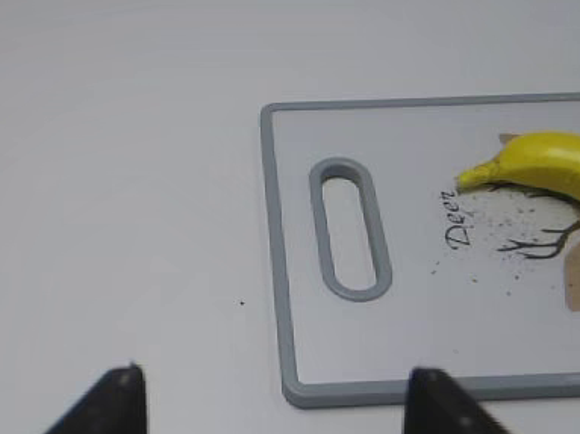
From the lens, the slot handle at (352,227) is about 45.8 centimetres away.
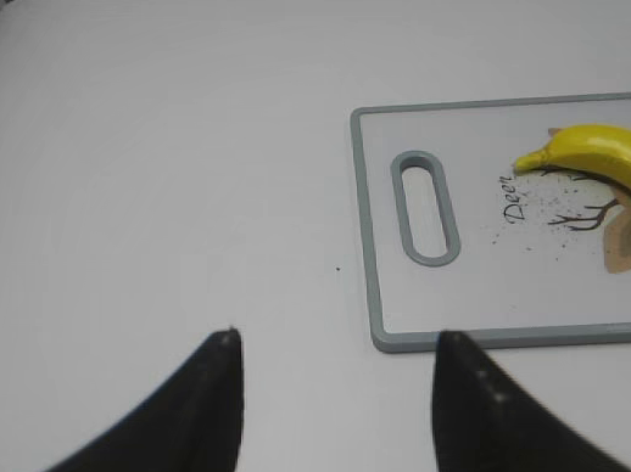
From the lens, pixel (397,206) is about 45.1 centimetres away.
